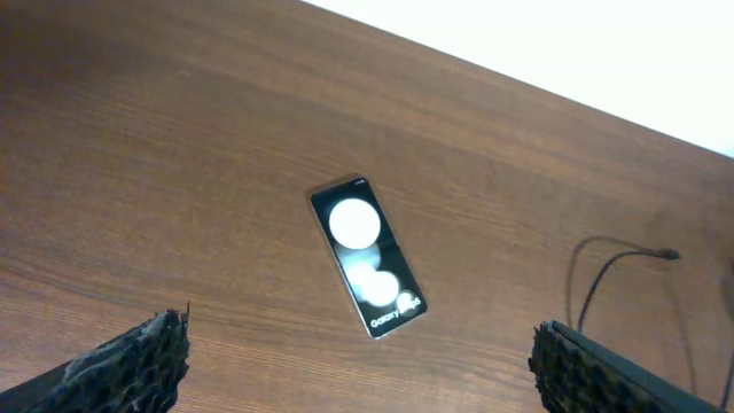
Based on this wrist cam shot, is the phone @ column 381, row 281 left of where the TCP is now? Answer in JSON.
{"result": false}
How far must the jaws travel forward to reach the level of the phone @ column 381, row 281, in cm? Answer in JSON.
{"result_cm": 24.9}
